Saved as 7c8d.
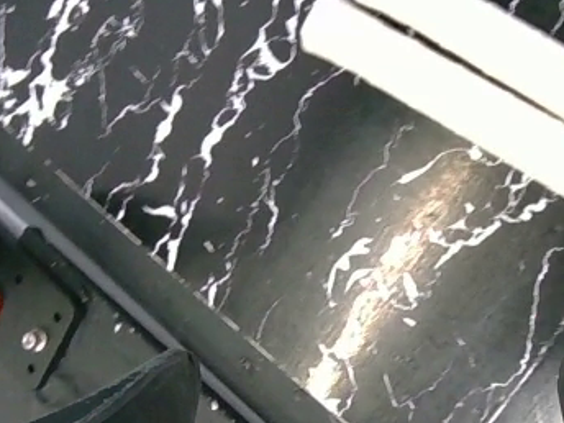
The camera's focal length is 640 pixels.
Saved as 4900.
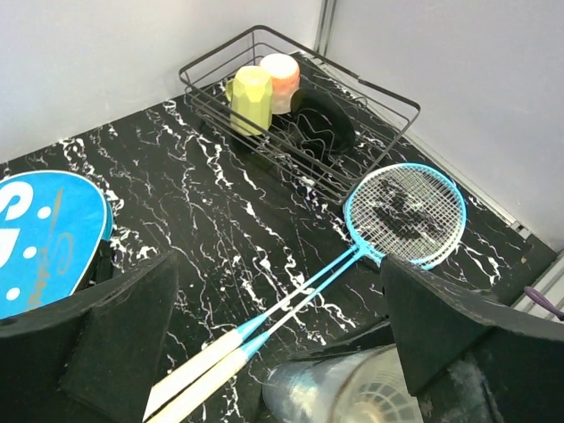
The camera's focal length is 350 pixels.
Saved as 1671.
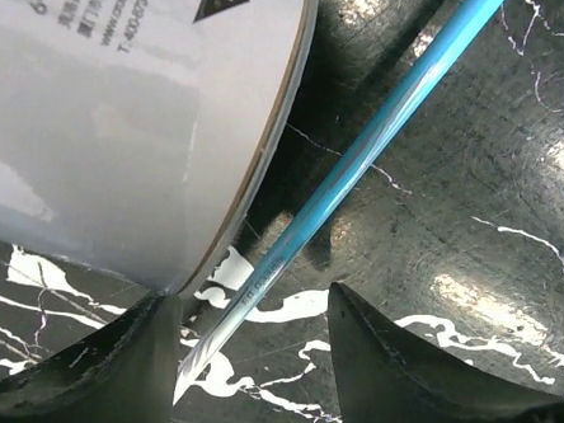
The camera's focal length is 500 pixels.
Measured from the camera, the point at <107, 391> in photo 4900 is 9.0 cm away.
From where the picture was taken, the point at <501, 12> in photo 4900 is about 55.8 cm away.
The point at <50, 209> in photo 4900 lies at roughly 57.3 cm from the camera.
